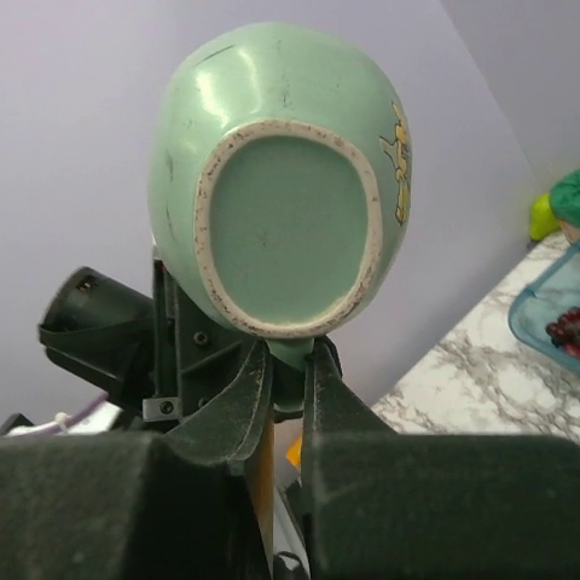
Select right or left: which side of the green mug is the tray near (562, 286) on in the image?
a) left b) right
b) right
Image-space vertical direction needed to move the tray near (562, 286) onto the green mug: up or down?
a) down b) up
b) up
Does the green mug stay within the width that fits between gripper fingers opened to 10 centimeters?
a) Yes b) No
a) Yes
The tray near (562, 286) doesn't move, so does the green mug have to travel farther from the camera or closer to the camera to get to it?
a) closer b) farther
b) farther
